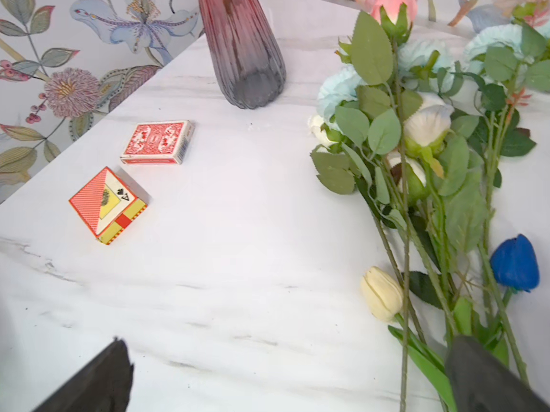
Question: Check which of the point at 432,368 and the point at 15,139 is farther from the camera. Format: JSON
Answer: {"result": "point at 15,139"}

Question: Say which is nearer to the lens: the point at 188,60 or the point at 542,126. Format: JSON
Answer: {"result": "point at 542,126"}

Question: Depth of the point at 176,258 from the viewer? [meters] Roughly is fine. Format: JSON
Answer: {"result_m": 0.39}

